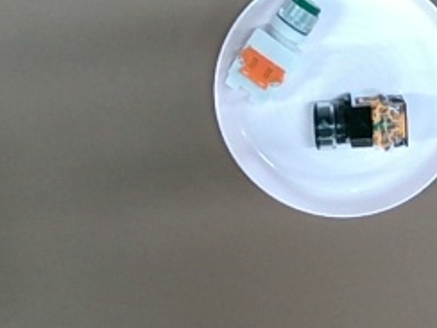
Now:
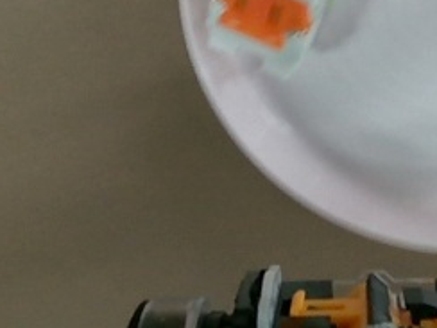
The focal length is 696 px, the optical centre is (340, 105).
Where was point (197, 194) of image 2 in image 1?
[177, 169]
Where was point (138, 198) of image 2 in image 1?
[139, 166]
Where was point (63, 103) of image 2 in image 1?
[115, 101]
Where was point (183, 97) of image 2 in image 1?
[190, 111]
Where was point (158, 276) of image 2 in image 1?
[130, 221]
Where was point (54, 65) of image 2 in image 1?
[120, 78]
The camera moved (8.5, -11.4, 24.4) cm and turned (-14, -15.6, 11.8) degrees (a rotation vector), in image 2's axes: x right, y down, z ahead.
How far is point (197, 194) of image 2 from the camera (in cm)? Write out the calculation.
Match in image 1: (177, 169)
Lens distortion: small
Corrected for the turn = (177, 169) rotated by (14, 15.6, -11.8) degrees = (367, 11)
Parallax in y = 11 − 194 = -183 px
Pixels from centre = 11 − 105 = -94 px
Depth = (focal length × move down − pixels from centre × move ahead) / parallax = (696 × (-11.4) − (-94) × 24.4) / (-183) = (-7934.4 − (-2293.6)) / (-183) = -5640.8 / (-183) = 30.8 cm
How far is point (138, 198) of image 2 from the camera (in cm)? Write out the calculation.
Match in image 1: (139, 166)
Lens distortion: small
Corrected for the turn = (139, 166) rotated by (14, 15.6, -11.8) degrees = (332, 15)
Parallax in x = 332 − 138 = 194 px
Pixels from centre = 332 − 340 = -8 px
Depth = (focal length × move right − pixels from centre × move ahead) / parallax = (696 × 8.5 − (-8) × 24.4) / 194 = (5916 − (-195.2)) / 194 = 6111.2 / 194 = 31.5 cm
